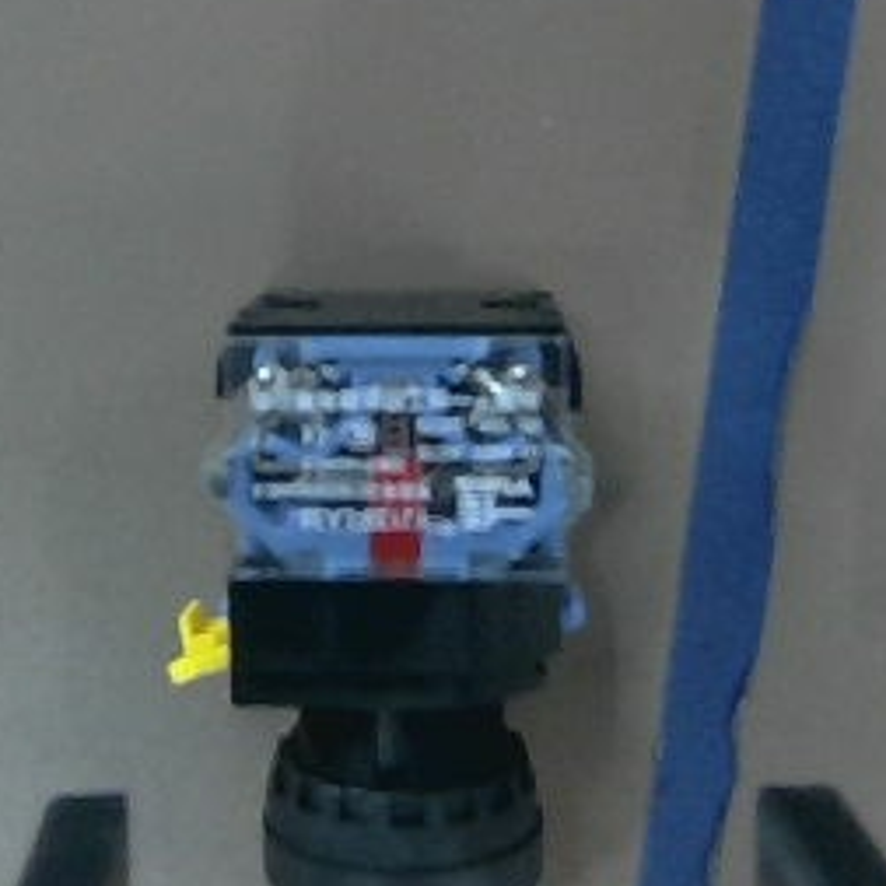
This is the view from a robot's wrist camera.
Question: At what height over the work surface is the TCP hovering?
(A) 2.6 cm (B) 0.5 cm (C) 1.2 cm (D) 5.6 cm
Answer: (A)

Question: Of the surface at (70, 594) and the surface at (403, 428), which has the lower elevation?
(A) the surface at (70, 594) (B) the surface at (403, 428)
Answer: (A)

